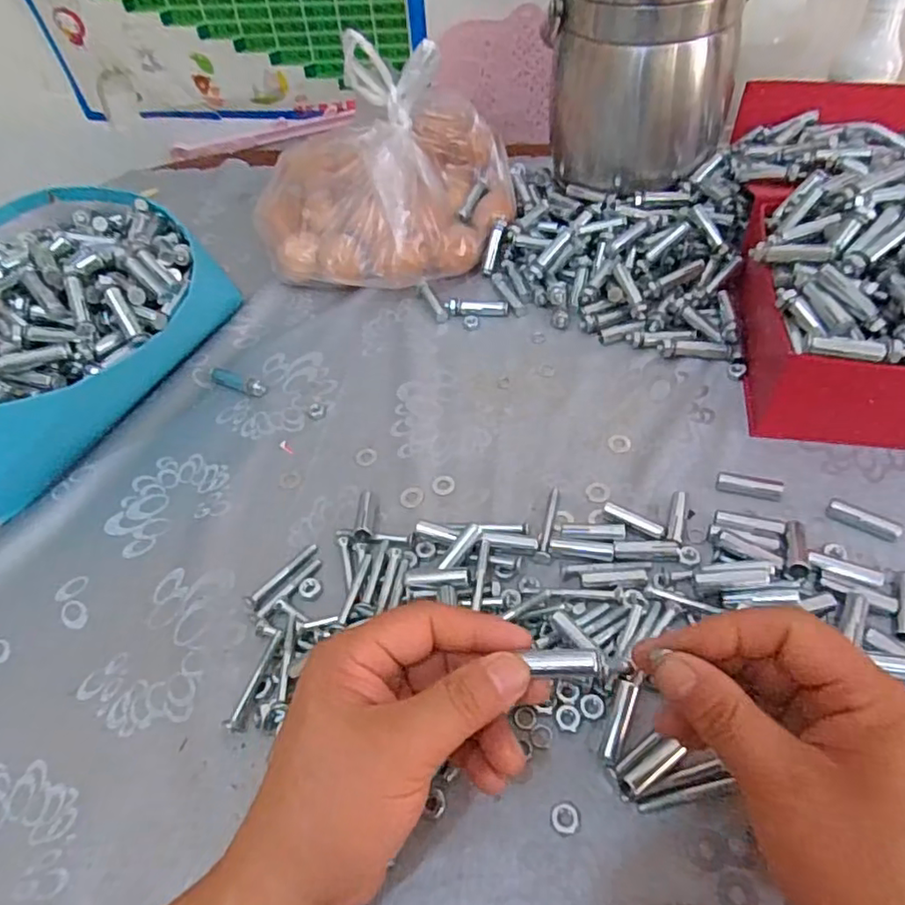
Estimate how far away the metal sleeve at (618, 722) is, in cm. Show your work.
Opposite edges: (630, 680), (608, 766)
Physical span ≈ 4.5 cm
Span in the image = √((630 - 608)² + (766 - 680)²) = 89 px
Focal length ≈ 620 px
Distance = focal length × physical span / span in the image = 620 × 4.5 / 89 = 31.3 cm
